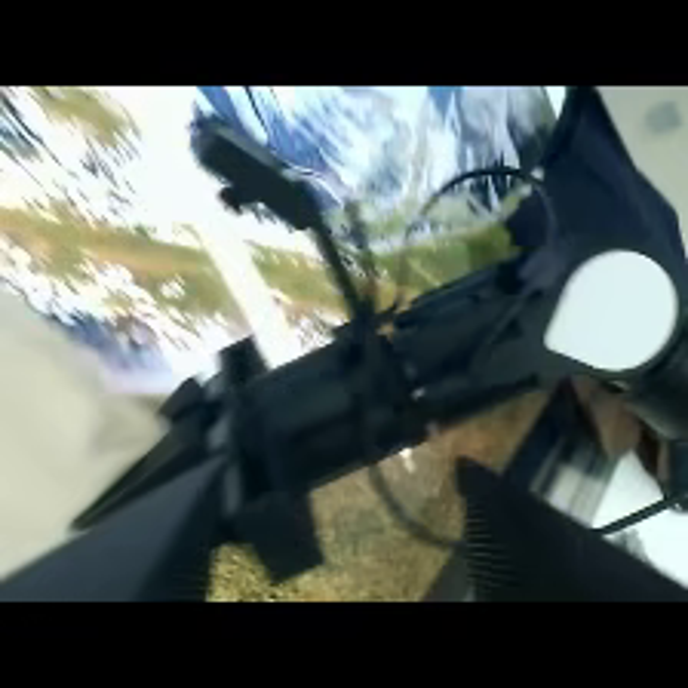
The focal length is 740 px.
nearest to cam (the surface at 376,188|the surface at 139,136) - The surface at 139,136.
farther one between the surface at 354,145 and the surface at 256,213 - The surface at 354,145.
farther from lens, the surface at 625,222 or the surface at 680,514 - The surface at 680,514.
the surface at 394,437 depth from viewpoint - 0.29 meters.
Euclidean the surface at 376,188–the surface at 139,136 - 0.21 meters.
